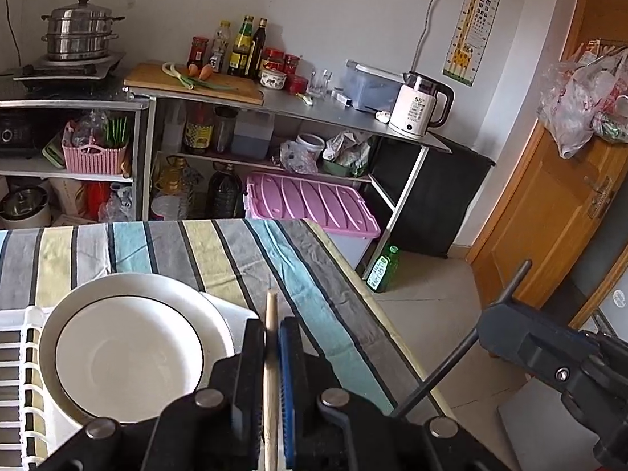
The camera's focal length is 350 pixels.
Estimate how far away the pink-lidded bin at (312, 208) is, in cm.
145.9
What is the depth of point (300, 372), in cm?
8.8
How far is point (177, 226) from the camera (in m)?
0.492
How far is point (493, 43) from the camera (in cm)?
139.1
